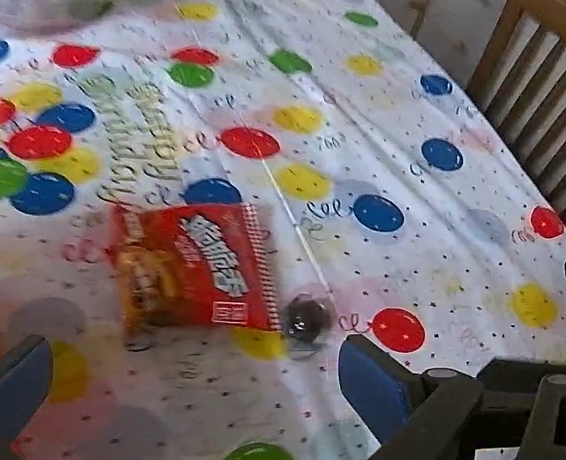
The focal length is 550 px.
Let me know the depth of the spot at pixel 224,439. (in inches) 11.8
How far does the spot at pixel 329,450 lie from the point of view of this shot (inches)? 12.4
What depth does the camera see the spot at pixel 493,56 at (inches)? 46.0
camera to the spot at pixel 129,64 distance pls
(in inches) 19.0
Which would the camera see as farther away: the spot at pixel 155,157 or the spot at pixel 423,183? spot at pixel 423,183
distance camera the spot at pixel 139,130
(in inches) 17.3
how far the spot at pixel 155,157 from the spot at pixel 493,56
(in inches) 39.9
